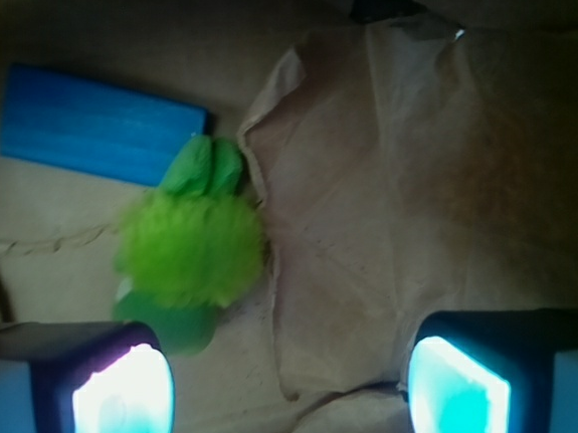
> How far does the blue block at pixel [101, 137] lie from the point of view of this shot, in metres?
0.098 m
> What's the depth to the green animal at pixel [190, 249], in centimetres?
9.1 cm
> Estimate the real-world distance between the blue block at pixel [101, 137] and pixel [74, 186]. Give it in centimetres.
2.5 cm
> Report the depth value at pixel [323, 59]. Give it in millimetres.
121 mm
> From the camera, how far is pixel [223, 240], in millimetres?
95 mm
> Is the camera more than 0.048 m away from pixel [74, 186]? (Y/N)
Y
